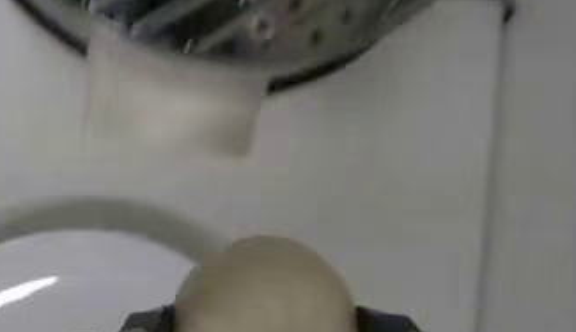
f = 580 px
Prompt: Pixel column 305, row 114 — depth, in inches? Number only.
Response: 20.9

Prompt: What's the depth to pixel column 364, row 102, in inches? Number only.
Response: 21.6

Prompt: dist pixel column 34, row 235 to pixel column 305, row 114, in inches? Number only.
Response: 10.0

